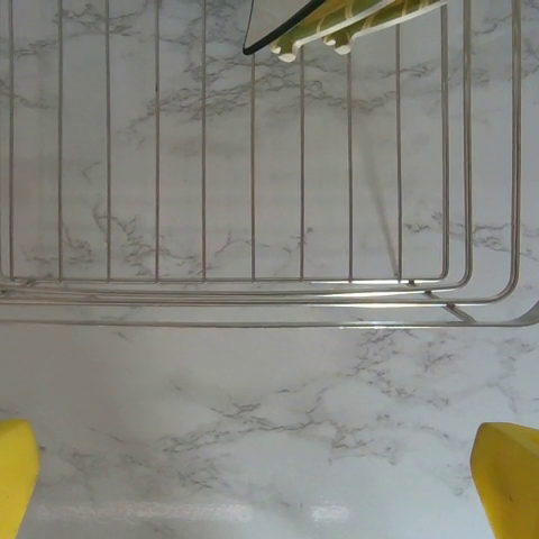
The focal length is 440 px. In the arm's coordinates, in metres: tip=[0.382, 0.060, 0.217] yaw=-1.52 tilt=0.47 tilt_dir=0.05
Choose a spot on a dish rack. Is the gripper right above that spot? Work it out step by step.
Dish rack: pixel (118, 171)
Where the gripper would land: (255, 340)
Error right in the picture ≈ -0.092 m
Error up in the picture ≈ 0.114 m
Picture right, in the arm's axes = (cos(yaw), sin(yaw)) = (cos(-1.52), sin(-1.52)) = (0.051, -0.999)
Picture up, in the arm's axes = (-sin(yaw), cos(yaw)) = (0.999, 0.051)
Move = error right × picture right + error up × picture up = -0.092 × (0.051, -0.999) + 0.114 × (0.999, 0.051) = (0.109, 0.098) m
New position = tip + move = (0.382, 0.060) + (0.109, 0.098) = (0.491, 0.158) m
Length of the move = √(0.109² + 0.098²) = 0.147 m
Lined up (within 0.02 m)? 0.147 ≥ 0.02, so no
